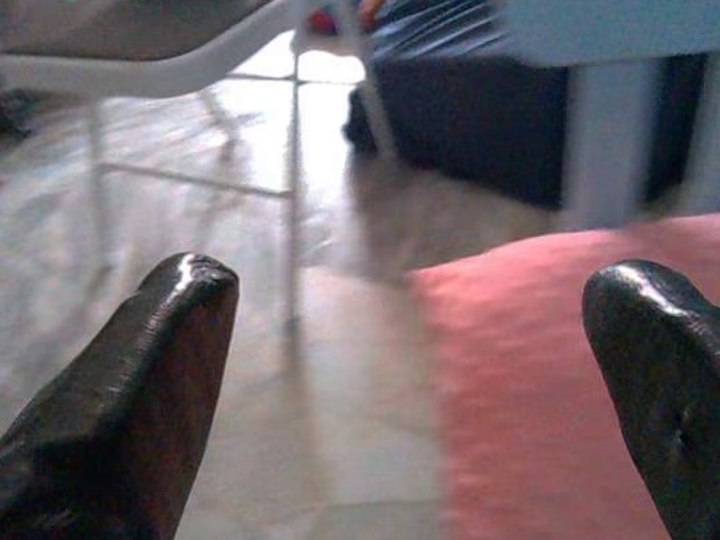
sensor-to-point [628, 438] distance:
8.7 centimeters
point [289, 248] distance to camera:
80.5 centimeters
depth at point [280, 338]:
83.4 centimeters
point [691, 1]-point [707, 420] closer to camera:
point [707, 420]
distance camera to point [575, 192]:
39.6 centimeters
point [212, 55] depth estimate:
62.5 centimeters
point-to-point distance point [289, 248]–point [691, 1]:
59.1 centimeters
